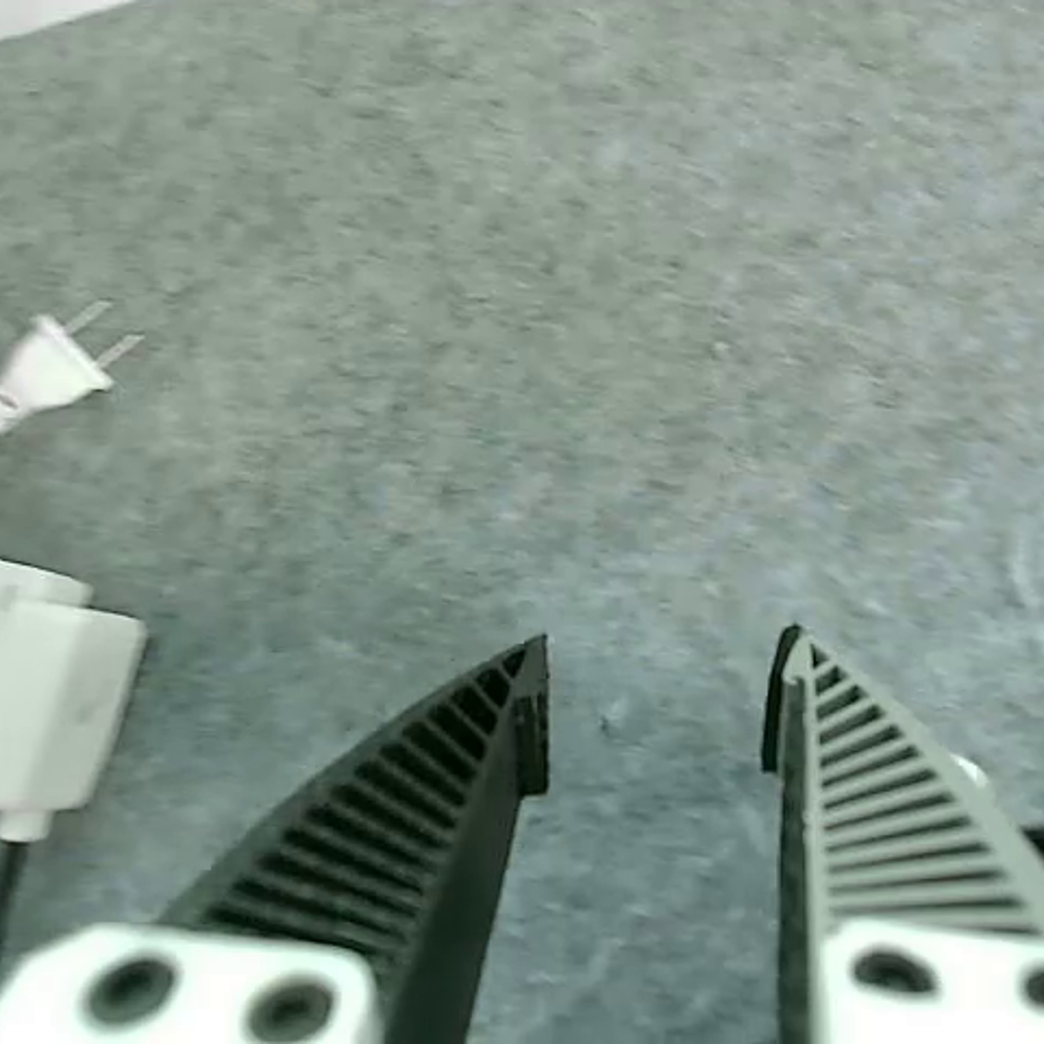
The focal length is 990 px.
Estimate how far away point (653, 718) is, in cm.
23.7
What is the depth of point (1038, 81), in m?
0.275
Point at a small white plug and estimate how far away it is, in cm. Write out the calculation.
Position in the image: (51, 370)
Edge pixels: (24, 335), (56, 406)
Size in the image = √((56 − 24)² + (406 − 335)²) = 78 px
Physical size ≈ 2.0 cm
Depth = focal length × physical size ÷ size in the image = 990 × 2.0 ÷ 78 = 25.4 cm
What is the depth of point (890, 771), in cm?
10.1
